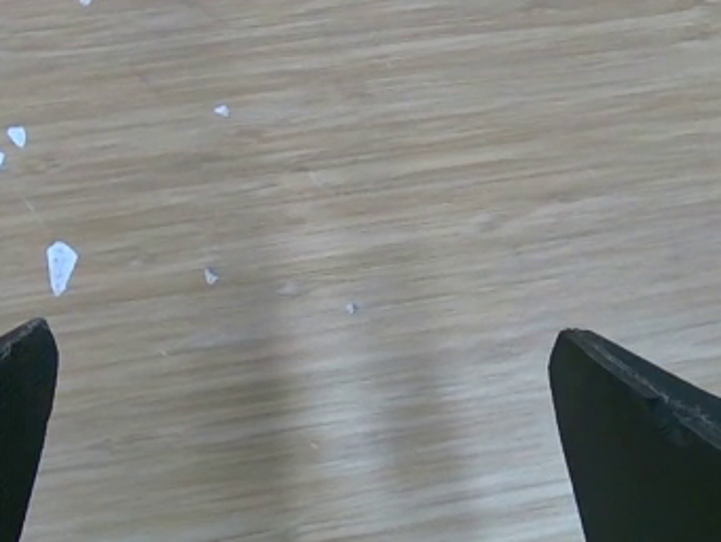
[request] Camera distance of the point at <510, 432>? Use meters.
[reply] 0.260 meters
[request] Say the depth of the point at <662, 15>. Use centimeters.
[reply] 29.2 centimeters
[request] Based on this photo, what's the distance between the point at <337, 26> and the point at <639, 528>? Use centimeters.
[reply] 20.5 centimeters
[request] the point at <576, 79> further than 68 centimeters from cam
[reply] no
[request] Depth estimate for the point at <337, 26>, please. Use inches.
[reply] 10.9 inches
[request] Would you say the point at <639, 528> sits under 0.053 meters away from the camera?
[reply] no
